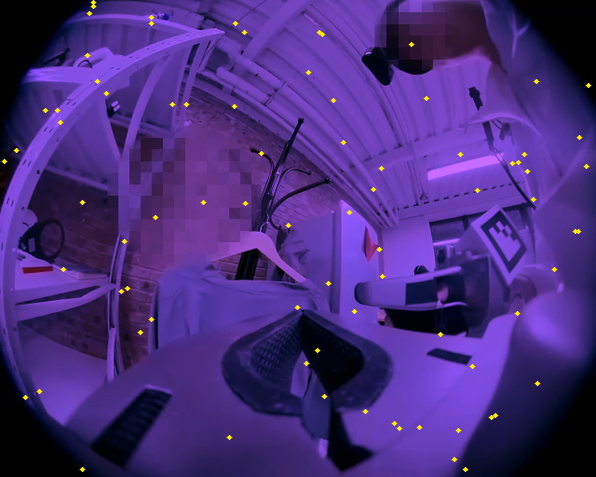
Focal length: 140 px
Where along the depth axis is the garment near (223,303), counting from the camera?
Around 0.29 metres.
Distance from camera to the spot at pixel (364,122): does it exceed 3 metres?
No.
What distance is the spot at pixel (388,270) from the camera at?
Around 2.96 metres.
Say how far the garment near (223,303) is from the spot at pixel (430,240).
Around 3.74 metres.
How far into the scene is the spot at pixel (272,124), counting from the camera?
Around 1.18 metres.
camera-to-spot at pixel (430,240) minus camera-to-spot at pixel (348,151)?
Around 1.10 metres.
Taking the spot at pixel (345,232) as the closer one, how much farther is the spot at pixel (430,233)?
Around 1.89 metres.
